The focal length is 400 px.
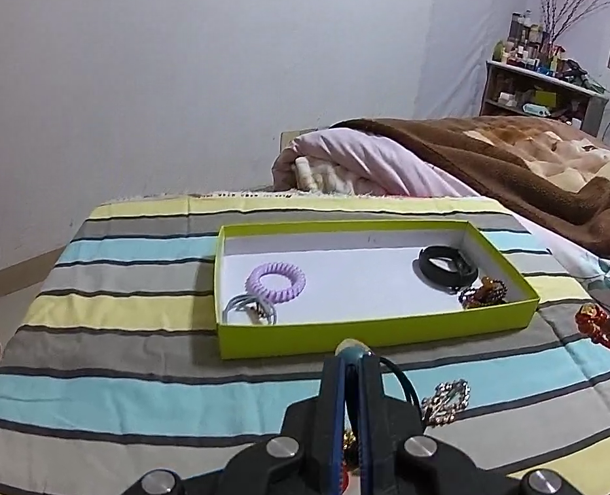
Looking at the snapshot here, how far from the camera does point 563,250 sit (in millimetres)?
528

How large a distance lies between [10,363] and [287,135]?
1.42m

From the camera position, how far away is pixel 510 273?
1.188 feet

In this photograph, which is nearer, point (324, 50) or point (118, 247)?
point (118, 247)

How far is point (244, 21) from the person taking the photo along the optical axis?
1217mm

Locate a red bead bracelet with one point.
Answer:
(601, 329)

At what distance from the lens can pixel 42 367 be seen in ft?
0.84

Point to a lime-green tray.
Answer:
[355, 333]

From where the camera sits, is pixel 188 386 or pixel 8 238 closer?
pixel 188 386

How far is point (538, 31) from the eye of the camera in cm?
208.2

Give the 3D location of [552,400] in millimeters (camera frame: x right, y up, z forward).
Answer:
(191, -120, 255)

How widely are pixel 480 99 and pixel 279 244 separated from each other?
2.37 meters

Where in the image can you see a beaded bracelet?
(483, 295)

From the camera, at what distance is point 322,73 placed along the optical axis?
1.51m

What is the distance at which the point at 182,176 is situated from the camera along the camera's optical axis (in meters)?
1.37

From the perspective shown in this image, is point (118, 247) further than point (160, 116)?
No

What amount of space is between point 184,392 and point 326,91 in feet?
4.96

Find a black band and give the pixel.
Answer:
(445, 264)

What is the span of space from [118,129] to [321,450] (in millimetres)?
1299

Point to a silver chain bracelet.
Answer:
[445,401]

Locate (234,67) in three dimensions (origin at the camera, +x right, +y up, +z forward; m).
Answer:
(-0.255, 0.621, 1.286)

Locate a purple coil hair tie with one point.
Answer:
[275, 280]

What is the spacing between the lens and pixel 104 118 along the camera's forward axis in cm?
110.2
